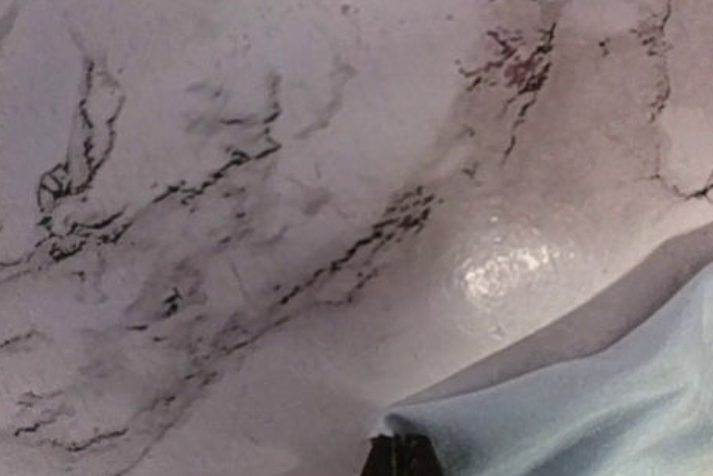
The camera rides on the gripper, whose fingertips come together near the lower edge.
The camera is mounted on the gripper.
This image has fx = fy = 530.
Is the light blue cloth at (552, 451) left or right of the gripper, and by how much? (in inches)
It comes to 1.3 inches right.
